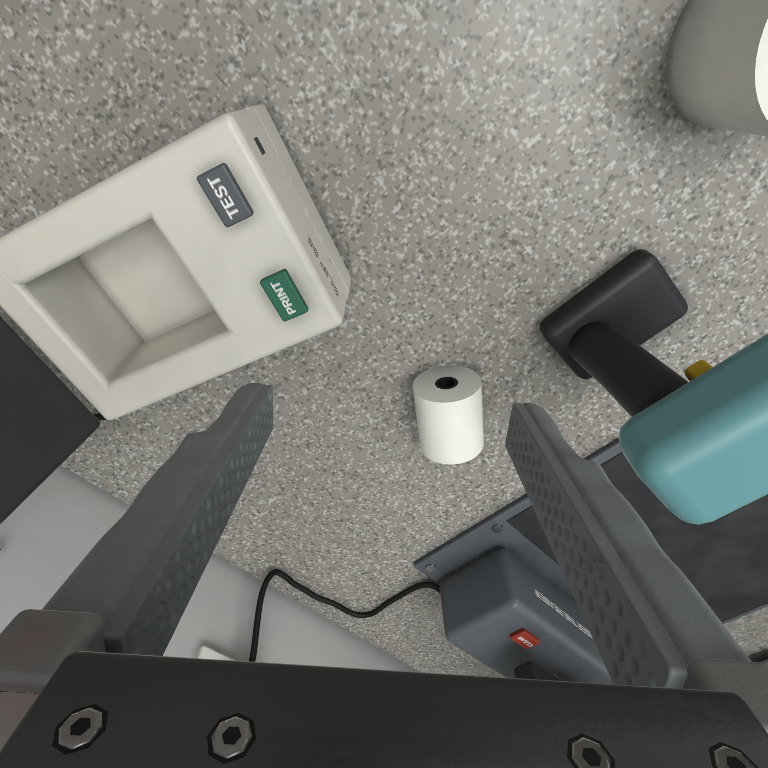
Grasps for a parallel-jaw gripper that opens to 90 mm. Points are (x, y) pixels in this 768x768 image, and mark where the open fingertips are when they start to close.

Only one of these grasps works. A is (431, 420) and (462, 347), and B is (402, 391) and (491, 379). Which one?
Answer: B

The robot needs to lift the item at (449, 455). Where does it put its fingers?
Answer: [[402, 414], [493, 404]]

